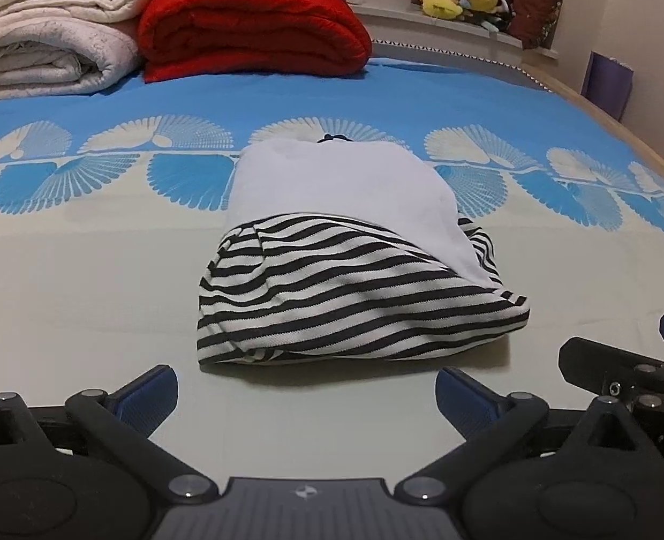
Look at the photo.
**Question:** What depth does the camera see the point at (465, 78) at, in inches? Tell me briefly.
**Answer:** Roughly 43.1 inches from the viewpoint.

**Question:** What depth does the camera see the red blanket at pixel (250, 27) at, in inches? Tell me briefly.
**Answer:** Roughly 30.7 inches from the viewpoint.

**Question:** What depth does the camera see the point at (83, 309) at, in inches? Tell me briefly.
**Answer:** Roughly 13.0 inches from the viewpoint.

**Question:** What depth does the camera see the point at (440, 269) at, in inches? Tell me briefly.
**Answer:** Roughly 12.2 inches from the viewpoint.

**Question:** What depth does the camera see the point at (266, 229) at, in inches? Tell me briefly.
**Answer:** Roughly 12.8 inches from the viewpoint.

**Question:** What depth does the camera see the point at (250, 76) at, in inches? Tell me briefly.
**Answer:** Roughly 34.2 inches from the viewpoint.

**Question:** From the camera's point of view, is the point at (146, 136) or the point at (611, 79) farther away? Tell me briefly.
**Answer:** Looks like the point at (611, 79).

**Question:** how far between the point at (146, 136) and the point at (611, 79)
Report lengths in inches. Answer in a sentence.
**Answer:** They're about 63.4 inches apart.

